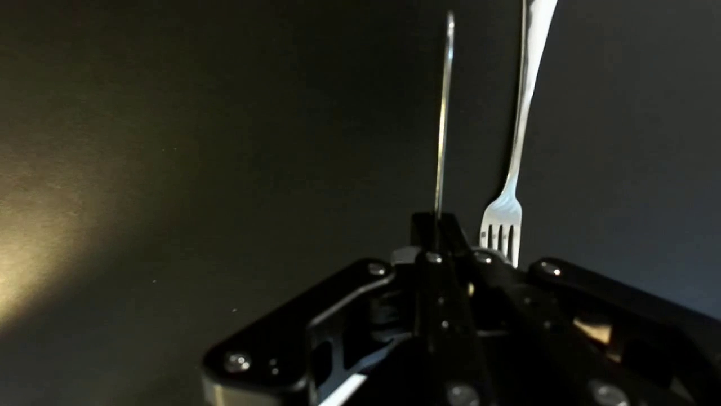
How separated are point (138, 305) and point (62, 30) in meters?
0.18

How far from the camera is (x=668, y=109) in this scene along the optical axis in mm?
229

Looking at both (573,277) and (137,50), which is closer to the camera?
(573,277)

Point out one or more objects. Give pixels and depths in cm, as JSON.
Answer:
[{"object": "fork", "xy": [503, 211], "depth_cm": 25.5}, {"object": "thin spoon handle", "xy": [443, 124], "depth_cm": 23.2}]

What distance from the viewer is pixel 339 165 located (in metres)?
0.25

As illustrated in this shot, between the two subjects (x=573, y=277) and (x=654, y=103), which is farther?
(x=654, y=103)

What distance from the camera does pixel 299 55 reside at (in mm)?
221

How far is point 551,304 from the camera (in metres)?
0.10

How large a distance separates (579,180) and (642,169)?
3.6 cm

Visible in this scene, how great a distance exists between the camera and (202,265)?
278mm

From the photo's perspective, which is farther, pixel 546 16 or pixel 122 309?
pixel 122 309

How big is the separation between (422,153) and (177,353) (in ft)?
0.77

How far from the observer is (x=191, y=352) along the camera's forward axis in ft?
1.02

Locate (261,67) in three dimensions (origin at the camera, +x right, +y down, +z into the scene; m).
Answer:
(-0.055, -0.074, 0.224)

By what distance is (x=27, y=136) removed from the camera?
242 mm

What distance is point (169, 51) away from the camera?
8.70 inches

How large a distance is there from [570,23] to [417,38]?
78mm

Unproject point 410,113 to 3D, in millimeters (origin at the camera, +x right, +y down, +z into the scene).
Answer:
(27, -51, 233)
